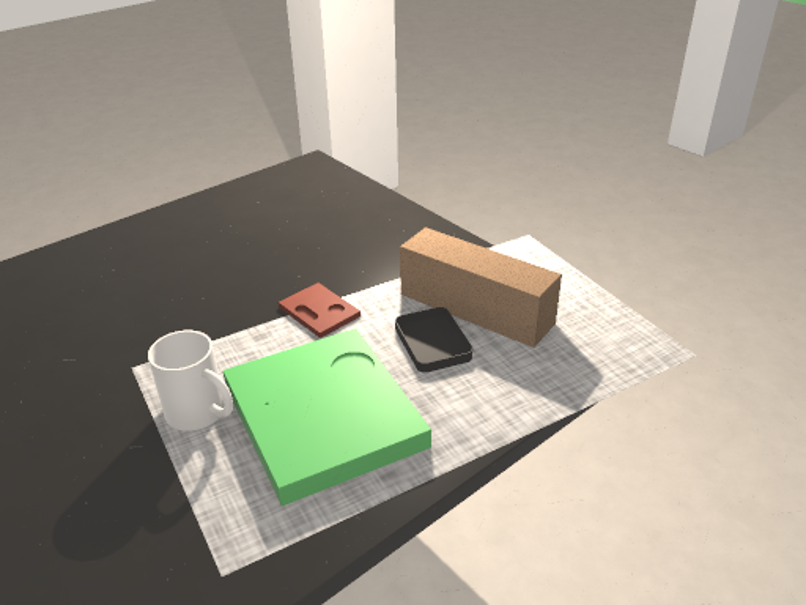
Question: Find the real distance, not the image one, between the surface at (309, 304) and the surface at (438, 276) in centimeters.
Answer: 18.5

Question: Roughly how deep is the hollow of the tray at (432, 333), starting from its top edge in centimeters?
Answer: 1.4

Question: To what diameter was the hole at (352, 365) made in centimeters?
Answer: 5.3

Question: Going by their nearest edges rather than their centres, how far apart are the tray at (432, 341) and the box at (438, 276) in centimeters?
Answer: 0.8

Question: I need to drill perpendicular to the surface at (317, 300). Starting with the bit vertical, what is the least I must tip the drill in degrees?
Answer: 1

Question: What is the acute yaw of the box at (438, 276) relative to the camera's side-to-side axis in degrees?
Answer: 36

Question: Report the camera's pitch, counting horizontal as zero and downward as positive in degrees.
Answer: 36

